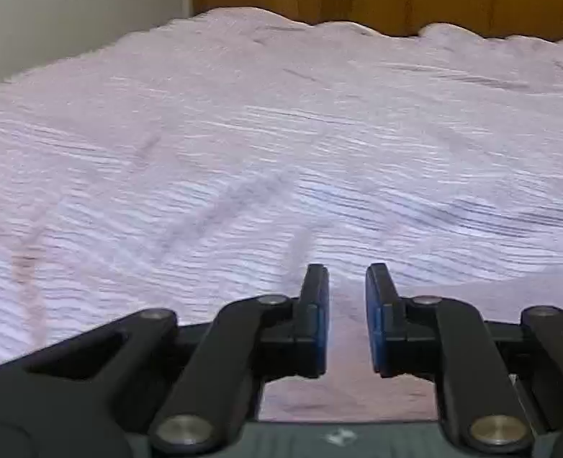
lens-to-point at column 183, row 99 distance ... 748 mm
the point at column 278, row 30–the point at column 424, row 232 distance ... 1130 mm
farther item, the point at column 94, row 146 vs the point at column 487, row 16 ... the point at column 487, row 16
